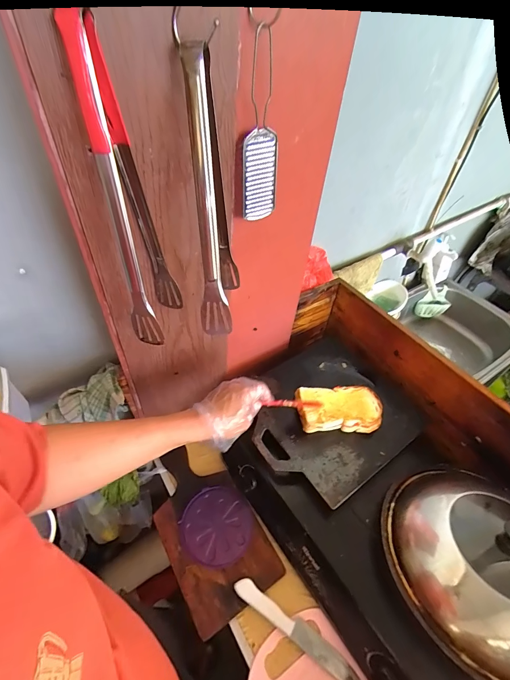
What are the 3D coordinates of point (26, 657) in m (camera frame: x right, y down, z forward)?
(-0.128, 0.179, 0.184)

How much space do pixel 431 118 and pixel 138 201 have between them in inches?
28.68

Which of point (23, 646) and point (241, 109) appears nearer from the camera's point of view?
point (23, 646)

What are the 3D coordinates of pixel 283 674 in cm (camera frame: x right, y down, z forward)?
(4.5, 53.8, 52.5)

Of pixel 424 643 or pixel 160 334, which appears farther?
pixel 424 643

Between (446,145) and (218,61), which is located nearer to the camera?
(218,61)

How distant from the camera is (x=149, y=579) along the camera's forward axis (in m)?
1.038

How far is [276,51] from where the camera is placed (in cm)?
35.2

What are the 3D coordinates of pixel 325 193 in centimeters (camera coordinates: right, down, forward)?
(14.8, -31.0, 69.0)

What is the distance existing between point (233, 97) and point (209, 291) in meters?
0.219

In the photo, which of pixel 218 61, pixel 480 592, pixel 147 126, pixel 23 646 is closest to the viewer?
pixel 23 646

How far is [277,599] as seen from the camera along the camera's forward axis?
58.8 cm

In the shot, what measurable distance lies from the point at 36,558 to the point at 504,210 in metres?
1.608

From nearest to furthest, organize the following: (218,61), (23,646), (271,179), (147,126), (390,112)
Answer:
(23,646) < (218,61) < (147,126) < (271,179) < (390,112)

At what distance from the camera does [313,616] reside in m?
0.574

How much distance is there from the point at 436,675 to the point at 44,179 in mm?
850

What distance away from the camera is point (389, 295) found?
1.156m

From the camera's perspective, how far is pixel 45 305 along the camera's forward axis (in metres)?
0.557

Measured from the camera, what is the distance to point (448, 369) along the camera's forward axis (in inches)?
25.33

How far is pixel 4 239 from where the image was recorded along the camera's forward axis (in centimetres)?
44.6

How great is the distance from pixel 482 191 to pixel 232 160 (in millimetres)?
1068

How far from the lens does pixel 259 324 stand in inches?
27.84

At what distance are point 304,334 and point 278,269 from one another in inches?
11.97
